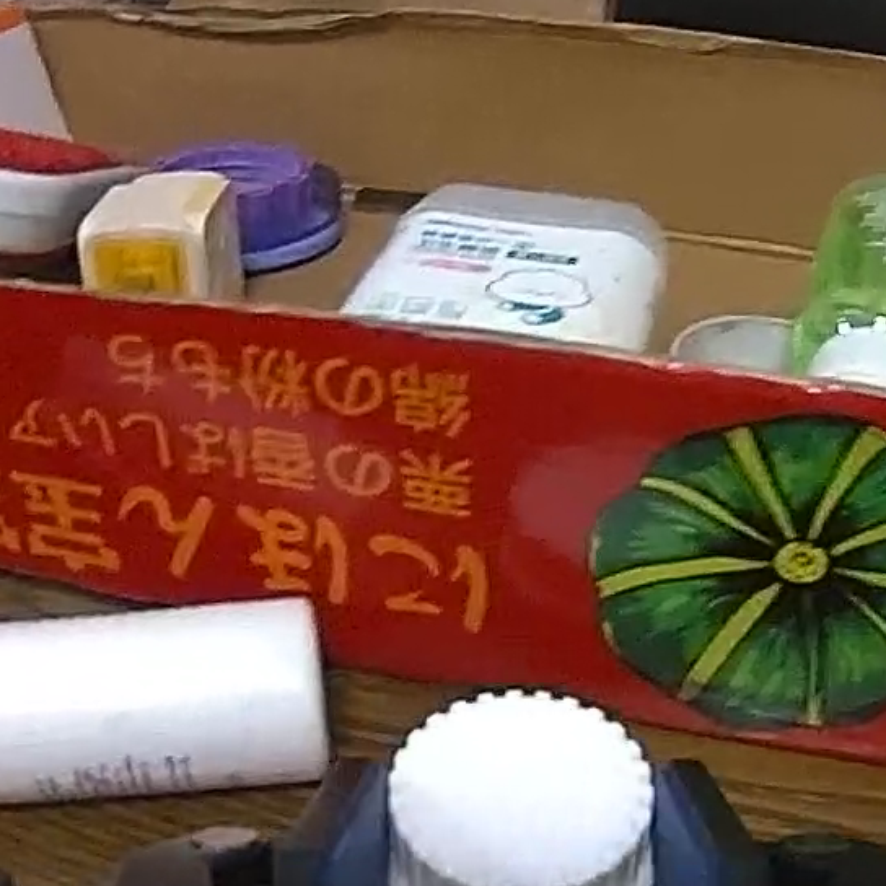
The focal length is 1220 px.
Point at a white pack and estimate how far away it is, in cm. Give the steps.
Location: (518, 264)
Edges: (384, 245), (665, 286)
Size in pixels = sqrt((665 - 384)^2 + (286 - 245)^2) = 284 px
Real size ≈ 6.0 cm
Depth = focal length * real size / size in pixels = 1220 * 6.0 / 284 = 25.8 cm
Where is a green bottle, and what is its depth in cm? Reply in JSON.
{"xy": [877, 272], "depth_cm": 22.1}
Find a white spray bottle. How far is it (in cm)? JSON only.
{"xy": [62, 712], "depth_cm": 16.3}
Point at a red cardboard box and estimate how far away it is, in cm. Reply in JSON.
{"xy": [258, 451], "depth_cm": 18.3}
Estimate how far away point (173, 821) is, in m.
0.18
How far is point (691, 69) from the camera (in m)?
0.35
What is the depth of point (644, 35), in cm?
34.8
